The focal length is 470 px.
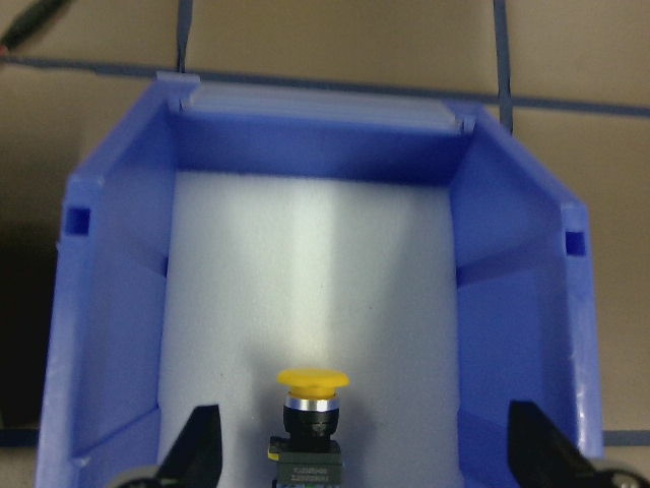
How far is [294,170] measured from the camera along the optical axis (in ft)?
0.959

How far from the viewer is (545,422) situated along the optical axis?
12.8 centimetres

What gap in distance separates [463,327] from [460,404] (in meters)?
0.045

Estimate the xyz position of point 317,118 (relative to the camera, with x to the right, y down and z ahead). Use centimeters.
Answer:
(-0.5, -7.0, 26.3)

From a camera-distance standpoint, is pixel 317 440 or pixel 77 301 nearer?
pixel 77 301

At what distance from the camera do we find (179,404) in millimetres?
265

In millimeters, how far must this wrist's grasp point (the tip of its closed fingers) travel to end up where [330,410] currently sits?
87

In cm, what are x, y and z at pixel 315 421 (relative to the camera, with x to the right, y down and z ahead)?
(-0.6, 9.0, 24.0)

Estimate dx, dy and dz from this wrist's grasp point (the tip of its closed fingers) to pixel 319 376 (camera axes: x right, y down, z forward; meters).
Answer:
(-0.016, 0.012, 0.086)

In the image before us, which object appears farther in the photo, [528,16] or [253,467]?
[528,16]

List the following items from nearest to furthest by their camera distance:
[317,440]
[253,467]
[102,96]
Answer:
[317,440] < [253,467] < [102,96]

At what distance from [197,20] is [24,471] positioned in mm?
315

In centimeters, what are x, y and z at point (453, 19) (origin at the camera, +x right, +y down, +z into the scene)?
(9.7, -17.3, 36.4)

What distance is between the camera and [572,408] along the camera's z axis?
0.182 metres

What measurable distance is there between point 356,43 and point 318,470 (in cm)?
28.8

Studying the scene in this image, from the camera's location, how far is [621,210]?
1.142 ft

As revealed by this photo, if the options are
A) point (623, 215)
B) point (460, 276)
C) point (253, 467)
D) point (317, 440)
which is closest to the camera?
point (317, 440)

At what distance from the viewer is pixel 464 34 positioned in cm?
36.3

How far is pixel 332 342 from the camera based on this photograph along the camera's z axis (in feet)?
0.922

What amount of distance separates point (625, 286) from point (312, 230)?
23.0cm

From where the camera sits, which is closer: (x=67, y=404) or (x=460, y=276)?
(x=67, y=404)

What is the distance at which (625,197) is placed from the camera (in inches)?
13.80

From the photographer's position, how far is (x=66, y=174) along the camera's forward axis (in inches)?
12.28

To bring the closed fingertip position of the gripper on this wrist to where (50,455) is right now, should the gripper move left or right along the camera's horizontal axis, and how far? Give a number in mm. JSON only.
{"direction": "left", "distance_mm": 103}

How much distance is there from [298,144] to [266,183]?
3.5 centimetres

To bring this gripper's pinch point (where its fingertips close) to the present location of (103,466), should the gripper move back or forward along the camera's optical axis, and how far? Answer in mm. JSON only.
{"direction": "forward", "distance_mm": 21}

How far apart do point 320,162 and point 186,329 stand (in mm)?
127
